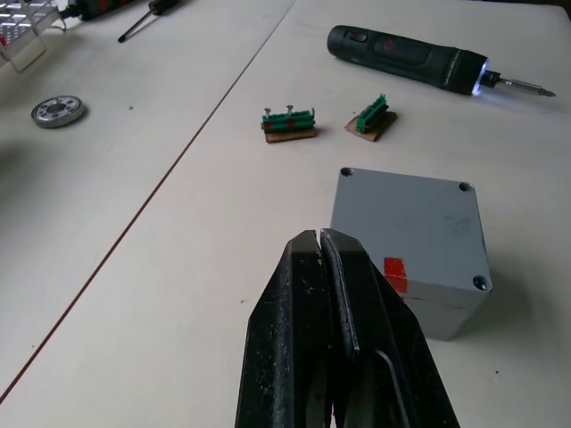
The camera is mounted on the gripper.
viewer distance to point (20, 244) (inches) ... 9.7
point (49, 134) depth from viewpoint (inches) ... 13.0
point (165, 410)-point (76, 103) closer to camera ... point (165, 410)
point (219, 127) depth (from camera) (inches) ... 13.1
depth at point (102, 336) (inches) ... 8.0
camera-to-point (375, 294) distance (inches) ... 2.6
